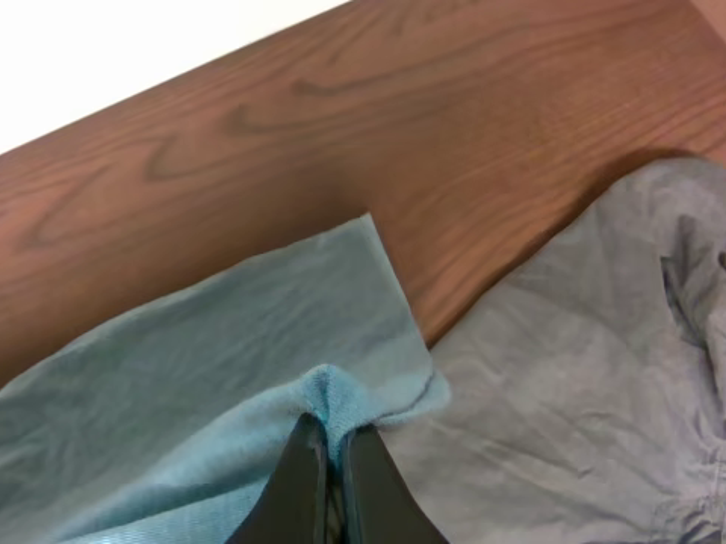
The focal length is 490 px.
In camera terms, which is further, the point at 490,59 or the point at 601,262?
the point at 490,59

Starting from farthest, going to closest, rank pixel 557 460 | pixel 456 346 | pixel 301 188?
pixel 301 188 > pixel 456 346 > pixel 557 460

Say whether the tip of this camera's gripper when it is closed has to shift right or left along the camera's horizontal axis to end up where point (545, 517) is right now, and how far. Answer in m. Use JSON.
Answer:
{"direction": "right", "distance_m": 0.137}

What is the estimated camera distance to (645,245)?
1.306 ft

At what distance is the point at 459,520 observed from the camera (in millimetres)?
380

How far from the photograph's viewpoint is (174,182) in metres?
0.46

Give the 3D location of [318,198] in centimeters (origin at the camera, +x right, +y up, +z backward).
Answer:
(-4.2, 6.8, -45.5)

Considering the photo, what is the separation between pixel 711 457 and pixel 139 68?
1.864 feet

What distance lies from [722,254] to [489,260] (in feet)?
0.57

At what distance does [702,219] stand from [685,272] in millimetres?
57

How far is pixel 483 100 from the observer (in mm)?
477

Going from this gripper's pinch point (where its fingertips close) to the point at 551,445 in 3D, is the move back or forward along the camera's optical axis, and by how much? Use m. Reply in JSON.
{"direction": "forward", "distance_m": 0.285}

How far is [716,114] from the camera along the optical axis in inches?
18.47

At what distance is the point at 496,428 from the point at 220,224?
0.30 meters

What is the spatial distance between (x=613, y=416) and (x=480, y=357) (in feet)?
0.34

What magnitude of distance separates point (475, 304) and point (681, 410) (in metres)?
0.16

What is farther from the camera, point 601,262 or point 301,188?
point 301,188

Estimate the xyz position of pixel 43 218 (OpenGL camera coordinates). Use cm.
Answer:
(-31.1, 5.2, -45.4)

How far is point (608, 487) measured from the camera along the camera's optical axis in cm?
36.4

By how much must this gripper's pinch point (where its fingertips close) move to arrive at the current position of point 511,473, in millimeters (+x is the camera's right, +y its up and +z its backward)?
(119, -119, -286)

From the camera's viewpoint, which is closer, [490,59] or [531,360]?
[531,360]

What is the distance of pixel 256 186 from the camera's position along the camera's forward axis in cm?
45.9

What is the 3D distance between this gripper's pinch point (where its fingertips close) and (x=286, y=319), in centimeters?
32.6

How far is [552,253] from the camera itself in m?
0.43

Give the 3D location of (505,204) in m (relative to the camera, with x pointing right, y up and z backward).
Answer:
(0.128, 0.061, -0.450)

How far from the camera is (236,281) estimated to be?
16.97 inches

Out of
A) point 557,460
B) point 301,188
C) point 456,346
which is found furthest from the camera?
point 301,188
